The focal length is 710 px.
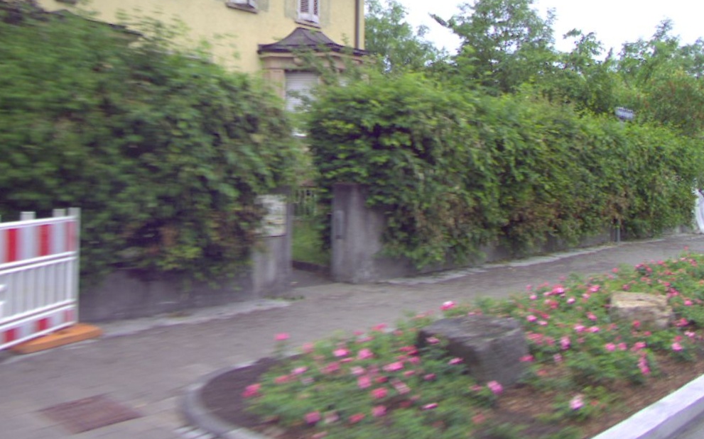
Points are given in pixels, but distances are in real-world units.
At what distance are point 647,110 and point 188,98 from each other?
15.7 m

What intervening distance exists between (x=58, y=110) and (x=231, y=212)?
81.9 inches

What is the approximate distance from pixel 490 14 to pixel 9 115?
19.7 m

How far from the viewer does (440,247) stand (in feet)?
32.6

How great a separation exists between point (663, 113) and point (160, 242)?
17.1m

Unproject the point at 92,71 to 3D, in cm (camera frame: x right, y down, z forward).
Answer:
(-239, -131, 619)

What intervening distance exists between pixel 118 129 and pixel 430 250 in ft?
18.0

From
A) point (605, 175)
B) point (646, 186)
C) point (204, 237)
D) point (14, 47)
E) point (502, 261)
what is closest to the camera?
point (14, 47)

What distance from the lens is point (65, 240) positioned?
5596mm

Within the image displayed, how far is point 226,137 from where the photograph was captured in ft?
22.3

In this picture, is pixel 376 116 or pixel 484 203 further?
pixel 484 203

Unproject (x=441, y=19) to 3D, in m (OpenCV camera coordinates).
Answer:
(3.04, -6.71, 25.08)

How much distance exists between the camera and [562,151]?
12.7m

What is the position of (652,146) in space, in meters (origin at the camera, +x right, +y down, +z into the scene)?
(6.11, -1.52, 16.06)

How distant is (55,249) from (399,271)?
18.9 ft

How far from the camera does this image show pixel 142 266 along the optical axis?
684 cm

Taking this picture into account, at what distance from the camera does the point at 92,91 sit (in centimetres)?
619

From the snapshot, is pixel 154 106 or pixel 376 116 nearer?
pixel 154 106

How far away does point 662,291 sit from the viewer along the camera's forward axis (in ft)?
26.1

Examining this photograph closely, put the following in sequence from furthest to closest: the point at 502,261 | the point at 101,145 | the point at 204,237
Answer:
the point at 502,261, the point at 204,237, the point at 101,145

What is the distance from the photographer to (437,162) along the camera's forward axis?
9.77 m

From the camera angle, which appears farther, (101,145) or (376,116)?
(376,116)

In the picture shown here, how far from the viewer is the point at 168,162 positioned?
20.8 ft
